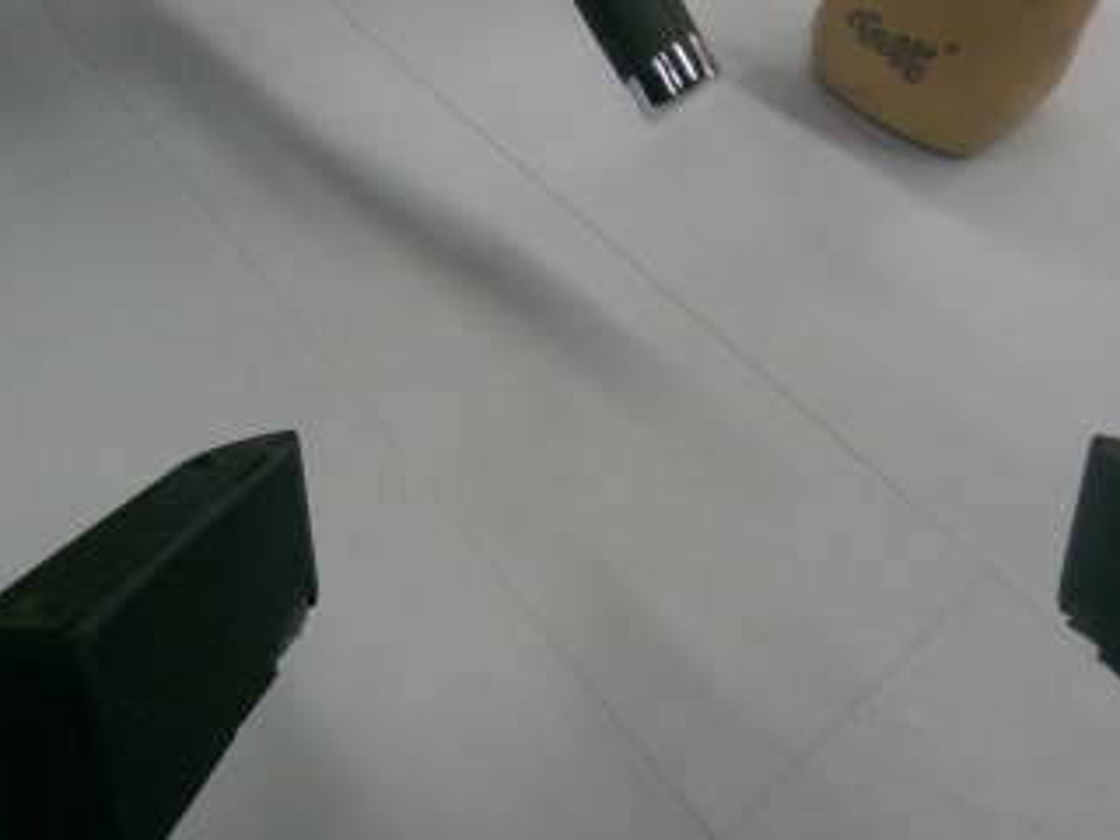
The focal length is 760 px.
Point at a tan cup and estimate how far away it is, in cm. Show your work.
Position in the image: (943, 64)
Opposite edges: (824, 77), (1058, 77)
Span in the image = 1058 - 824 = 234 px
True span ≈ 7.3 cm
Distance = focal length * true span / span in the image = 760 * 7.3 / 234 = 23.7 cm
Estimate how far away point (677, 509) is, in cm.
19.9
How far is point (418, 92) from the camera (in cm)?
28.7
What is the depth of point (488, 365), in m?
0.223
